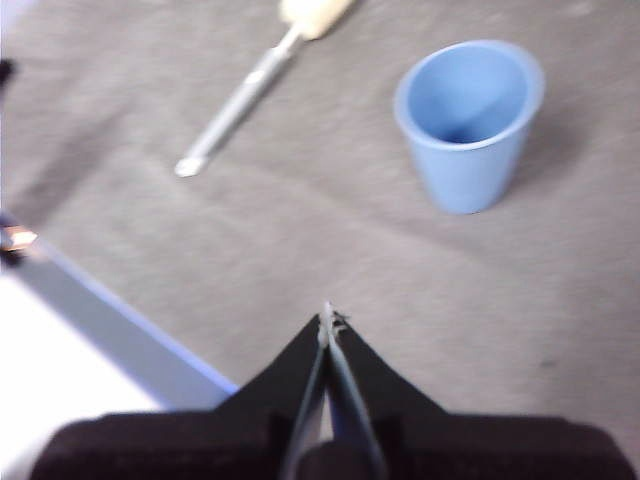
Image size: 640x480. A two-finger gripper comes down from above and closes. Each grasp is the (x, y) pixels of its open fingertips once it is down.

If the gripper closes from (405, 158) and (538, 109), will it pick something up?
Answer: Yes

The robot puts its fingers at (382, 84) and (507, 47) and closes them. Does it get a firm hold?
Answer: No

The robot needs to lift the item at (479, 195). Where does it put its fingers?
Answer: [[397, 127], [538, 117]]

